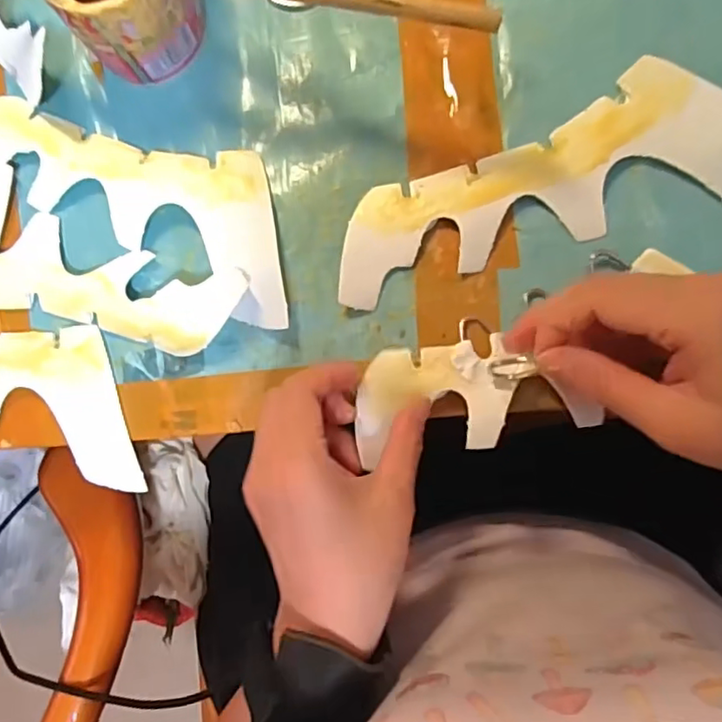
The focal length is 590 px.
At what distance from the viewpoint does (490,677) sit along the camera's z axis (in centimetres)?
24.9

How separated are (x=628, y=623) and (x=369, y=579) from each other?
0.401ft

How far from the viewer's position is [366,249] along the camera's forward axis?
1.021 feet

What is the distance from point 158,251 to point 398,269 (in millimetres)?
132

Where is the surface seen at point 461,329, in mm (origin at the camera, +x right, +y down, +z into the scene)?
(51, -16, 316)

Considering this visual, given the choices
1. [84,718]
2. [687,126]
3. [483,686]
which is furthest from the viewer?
[84,718]

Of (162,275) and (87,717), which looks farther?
(87,717)

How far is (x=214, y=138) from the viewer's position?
322mm

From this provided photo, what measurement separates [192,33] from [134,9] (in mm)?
50

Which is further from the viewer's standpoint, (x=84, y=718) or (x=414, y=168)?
(x=84, y=718)

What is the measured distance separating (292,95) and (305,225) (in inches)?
2.74

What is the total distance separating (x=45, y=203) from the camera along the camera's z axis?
0.32 m

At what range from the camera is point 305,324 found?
1.050ft

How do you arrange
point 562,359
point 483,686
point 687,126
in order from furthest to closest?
1. point 687,126
2. point 562,359
3. point 483,686

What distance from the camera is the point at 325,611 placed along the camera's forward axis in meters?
0.26

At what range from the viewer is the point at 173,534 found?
51.7 cm

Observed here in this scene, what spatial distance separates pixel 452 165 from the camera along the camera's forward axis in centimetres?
31.7

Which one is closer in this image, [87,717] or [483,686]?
[483,686]

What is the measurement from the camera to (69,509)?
15.77 inches

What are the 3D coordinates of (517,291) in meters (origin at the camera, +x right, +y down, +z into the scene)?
(0.079, -0.035, 0.318)

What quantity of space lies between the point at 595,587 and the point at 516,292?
0.16 metres

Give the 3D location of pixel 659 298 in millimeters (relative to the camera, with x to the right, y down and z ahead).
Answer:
(114, -24, 244)

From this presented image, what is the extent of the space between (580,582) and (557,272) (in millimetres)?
167
